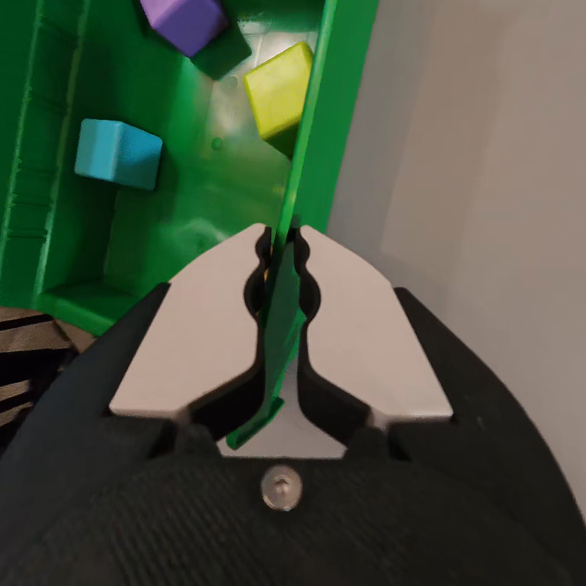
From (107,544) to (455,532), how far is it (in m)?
0.046

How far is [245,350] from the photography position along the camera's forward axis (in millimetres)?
79

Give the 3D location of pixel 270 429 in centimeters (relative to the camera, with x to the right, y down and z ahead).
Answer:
(-1.6, 9.2, 25.3)

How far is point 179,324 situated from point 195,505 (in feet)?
0.135

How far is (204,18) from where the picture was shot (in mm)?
206

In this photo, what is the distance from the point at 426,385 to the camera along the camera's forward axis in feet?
0.242

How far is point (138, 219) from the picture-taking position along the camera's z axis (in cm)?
27.1

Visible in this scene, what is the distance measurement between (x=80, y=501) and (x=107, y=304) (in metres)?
0.225

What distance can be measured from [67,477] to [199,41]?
26.5 centimetres

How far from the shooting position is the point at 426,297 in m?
0.206

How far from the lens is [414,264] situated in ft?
0.675

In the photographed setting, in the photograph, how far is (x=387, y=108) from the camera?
19.9 cm

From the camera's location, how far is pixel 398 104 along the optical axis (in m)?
0.197

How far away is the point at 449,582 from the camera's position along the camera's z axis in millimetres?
48

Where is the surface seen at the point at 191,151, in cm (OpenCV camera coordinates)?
(-7.7, -10.7, 24.6)

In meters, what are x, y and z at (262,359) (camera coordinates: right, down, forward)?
(-0.007, 0.014, 0.077)

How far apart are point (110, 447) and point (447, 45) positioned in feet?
0.784
